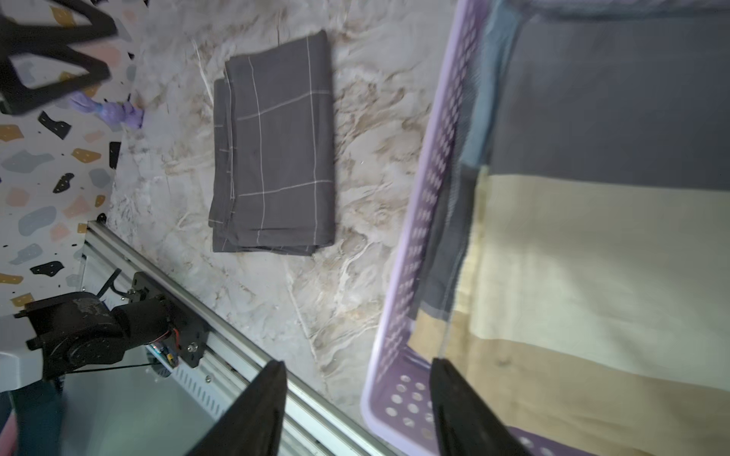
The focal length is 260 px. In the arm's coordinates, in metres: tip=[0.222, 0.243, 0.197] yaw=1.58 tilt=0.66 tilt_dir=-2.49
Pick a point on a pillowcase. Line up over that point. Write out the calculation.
Pillowcase: at (276, 149)
Where the gripper would land: (427, 300)
Gap right in the picture ≈ -0.196 m
Gap up in the picture ≈ 0.155 m
Picture right, in the arm's axes = (cos(yaw), sin(yaw)) = (cos(1.58), sin(1.58)) = (-0.009, 1.000)
Picture up, in the arm's axes = (-sin(yaw), cos(yaw)) = (-1.000, -0.009)
Move = gap right × picture right + gap up × picture up = -0.196 × (-0.009, 1.000) + 0.155 × (-1.000, -0.009) = (-0.153, -0.197) m
Goal = tip + move = (0.222, 0.243) + (-0.153, -0.197) = (0.069, 0.046) m
Length of the move = √((-0.153)² + (-0.197)²) = 0.249 m
Lined up before moving (within 0.02 m)? 0.249 ≥ 0.02, so no
